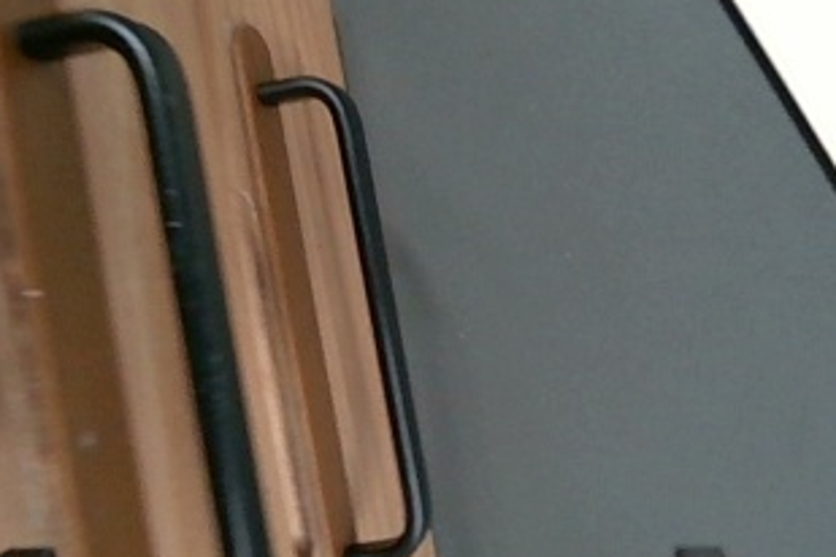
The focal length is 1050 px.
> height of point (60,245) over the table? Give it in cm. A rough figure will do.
Roughly 28 cm.
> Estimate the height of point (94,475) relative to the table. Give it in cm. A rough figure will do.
Roughly 28 cm.
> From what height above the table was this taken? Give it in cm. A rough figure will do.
Roughly 46 cm.
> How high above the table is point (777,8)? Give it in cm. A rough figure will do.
Roughly 0 cm.
